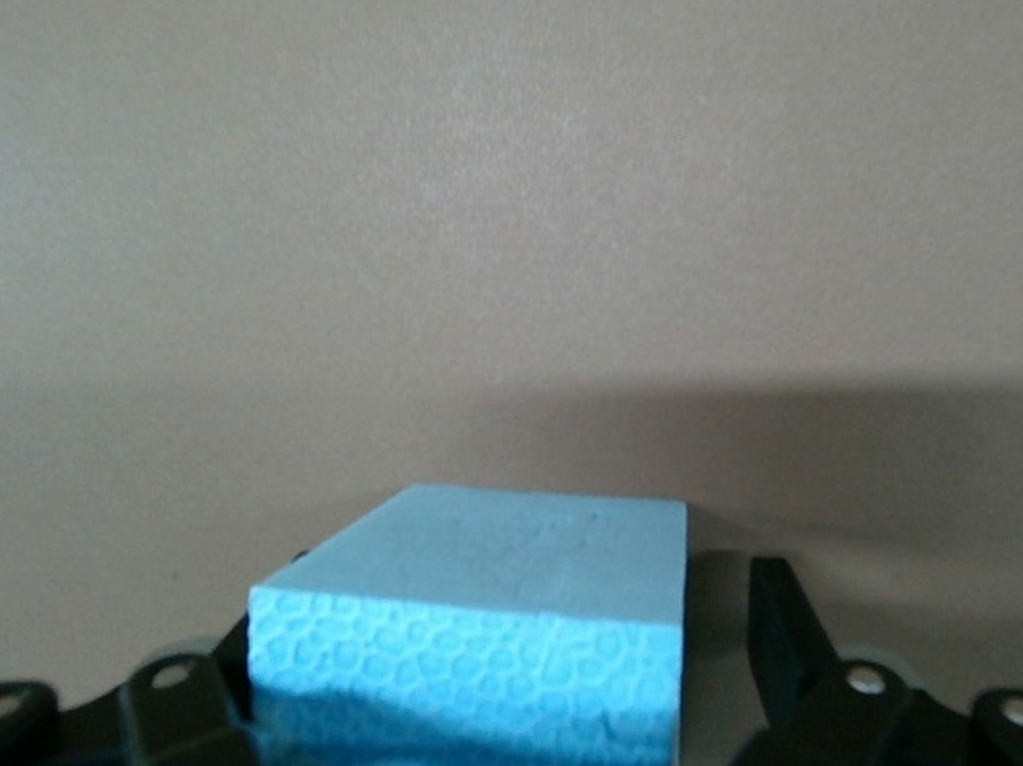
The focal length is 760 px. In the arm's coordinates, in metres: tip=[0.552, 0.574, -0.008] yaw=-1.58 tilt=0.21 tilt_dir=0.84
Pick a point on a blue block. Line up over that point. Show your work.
Blue block: pixel (489, 621)
Going straight down, the gripper lands at: (550, 576)
Offset right in the picture ≈ 0.007 m, ignoring height (the point only appears left of the landing spot because of the viewpoint)
Offset up in the picture ≈ 0.016 m, ignoring height (the point only appears below the landing spot because of the viewpoint)
Picture right, in the arm's axes = (cos(yaw), sin(yaw)) = (cos(-1.58), sin(-1.58)) = (-0.009, -1.000)
Picture up, in the arm's axes = (-sin(yaw), cos(yaw)) = (1.000, -0.009)
Move = offset right * picture right + offset up * picture up = 0.007 * (-0.009, -1.000) + 0.016 * (1.000, -0.009) = (0.016, -0.007) m
Target = tip + move = (0.552, 0.574) + (0.016, -0.007) = (0.568, 0.567) m
Distance to move = sqrt(0.016^2 + (-0.007)^2) = 0.017 m
Lined up before the move (within 0.02 m)? 0.017 < 0.02, so yes
